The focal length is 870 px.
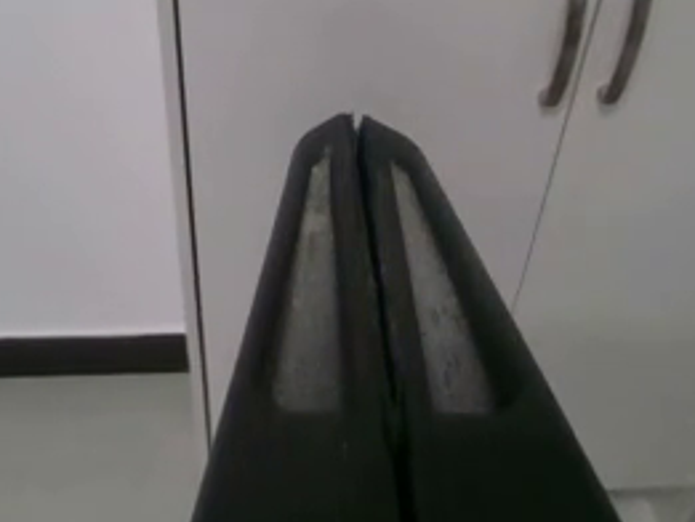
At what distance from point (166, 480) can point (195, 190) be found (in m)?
0.599

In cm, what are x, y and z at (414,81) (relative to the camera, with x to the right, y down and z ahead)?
(4.1, -11.3, 54.6)

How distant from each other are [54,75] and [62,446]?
1.596ft

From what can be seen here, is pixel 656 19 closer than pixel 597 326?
Yes

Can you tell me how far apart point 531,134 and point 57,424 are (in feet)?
2.505

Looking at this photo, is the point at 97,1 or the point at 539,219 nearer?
the point at 539,219

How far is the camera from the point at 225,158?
563mm

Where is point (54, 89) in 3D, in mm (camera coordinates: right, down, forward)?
(-292, -170, 843)

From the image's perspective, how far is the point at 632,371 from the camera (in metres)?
0.803

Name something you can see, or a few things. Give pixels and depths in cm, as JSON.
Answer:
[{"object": "handles", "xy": [571, 33], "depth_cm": 52.6}]

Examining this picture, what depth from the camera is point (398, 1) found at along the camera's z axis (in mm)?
502

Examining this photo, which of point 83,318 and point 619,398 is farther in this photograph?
point 83,318

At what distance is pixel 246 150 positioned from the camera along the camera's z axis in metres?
0.563

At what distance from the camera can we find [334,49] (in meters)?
0.518

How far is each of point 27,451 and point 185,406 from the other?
0.199 m

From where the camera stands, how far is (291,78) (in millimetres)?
529

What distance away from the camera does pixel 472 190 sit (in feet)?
2.041

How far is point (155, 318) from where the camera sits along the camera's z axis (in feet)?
3.622
